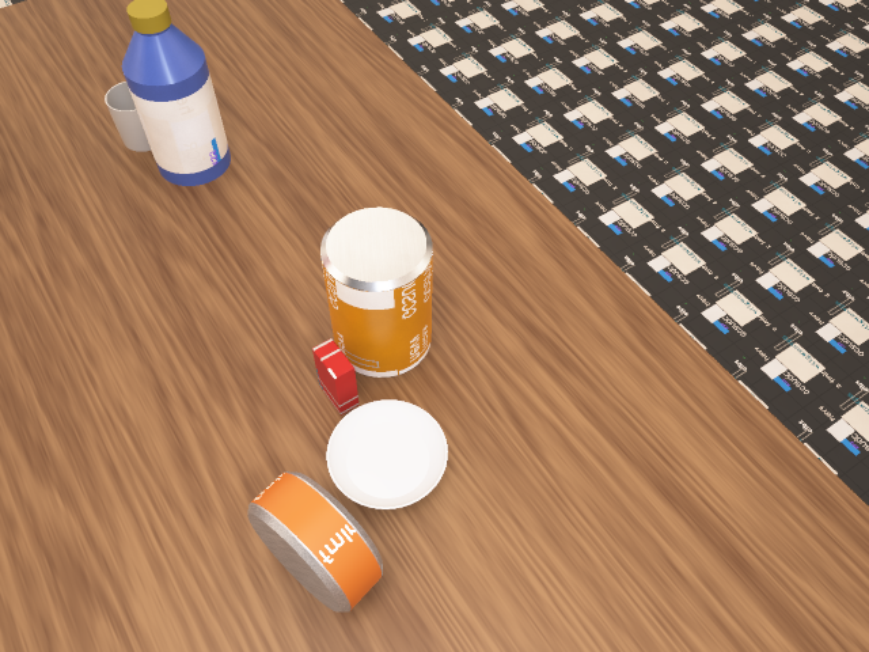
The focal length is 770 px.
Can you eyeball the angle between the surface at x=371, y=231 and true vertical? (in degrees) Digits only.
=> 90
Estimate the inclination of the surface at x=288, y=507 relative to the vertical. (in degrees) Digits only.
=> 76
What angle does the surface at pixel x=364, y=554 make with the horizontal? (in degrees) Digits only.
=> 55
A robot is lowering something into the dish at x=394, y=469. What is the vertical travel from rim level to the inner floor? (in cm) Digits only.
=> 1
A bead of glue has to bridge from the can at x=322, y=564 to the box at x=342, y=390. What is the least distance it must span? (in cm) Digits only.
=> 7
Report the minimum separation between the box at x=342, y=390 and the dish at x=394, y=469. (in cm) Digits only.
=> 1
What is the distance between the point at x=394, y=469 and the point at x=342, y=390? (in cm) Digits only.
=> 6
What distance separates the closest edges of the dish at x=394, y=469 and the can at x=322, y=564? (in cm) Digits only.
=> 2
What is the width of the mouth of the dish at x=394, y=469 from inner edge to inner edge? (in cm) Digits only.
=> 8
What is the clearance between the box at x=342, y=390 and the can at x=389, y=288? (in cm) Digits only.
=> 1
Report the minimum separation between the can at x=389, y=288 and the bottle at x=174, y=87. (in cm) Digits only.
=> 20
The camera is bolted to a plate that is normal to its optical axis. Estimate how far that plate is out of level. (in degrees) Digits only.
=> 36
